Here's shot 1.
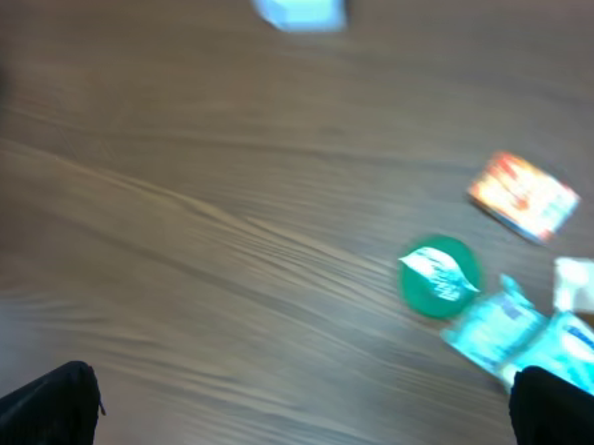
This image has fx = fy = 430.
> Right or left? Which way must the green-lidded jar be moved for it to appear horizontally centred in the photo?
left
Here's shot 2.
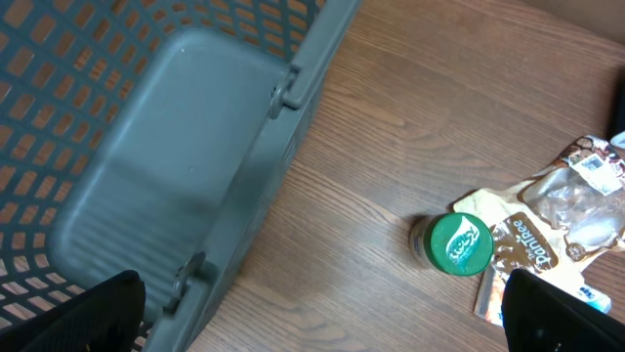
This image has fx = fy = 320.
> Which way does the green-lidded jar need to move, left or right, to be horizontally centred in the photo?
left
